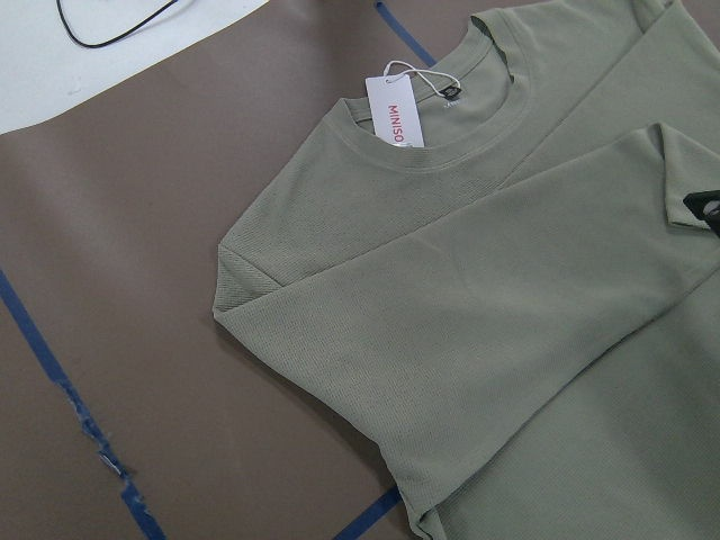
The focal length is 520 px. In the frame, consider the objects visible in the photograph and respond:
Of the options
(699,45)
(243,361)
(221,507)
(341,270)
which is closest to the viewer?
(221,507)

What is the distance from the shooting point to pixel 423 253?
1.353 ft

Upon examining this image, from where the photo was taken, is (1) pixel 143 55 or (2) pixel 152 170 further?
(1) pixel 143 55

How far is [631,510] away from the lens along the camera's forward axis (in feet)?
1.163

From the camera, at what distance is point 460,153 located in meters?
0.449

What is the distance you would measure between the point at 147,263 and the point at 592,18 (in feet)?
1.563

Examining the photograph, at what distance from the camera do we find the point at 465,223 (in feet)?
1.389

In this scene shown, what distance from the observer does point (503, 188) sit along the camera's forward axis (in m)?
0.439

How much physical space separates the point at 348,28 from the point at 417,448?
37.5 centimetres

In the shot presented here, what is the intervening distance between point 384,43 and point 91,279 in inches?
12.83

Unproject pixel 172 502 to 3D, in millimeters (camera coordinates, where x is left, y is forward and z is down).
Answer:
(122, 340, 149)

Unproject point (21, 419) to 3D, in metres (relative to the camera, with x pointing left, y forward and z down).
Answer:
(0.228, 0.351, 0.098)

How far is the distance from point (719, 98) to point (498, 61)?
0.213 meters

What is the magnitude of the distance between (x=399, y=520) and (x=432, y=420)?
6.9cm

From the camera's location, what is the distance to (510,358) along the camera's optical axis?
0.385 metres

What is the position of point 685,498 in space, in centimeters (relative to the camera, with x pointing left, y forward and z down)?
(-22.5, 35.9, 15.6)

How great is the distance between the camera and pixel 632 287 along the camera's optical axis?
409 mm

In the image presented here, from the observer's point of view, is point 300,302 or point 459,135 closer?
point 300,302

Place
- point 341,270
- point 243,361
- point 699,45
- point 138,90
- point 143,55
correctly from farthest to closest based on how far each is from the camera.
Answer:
1. point 143,55
2. point 699,45
3. point 138,90
4. point 341,270
5. point 243,361

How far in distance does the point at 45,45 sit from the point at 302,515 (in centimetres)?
57.5

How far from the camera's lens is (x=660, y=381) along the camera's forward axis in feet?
1.272

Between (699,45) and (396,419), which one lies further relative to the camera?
(699,45)

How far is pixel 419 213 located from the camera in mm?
427
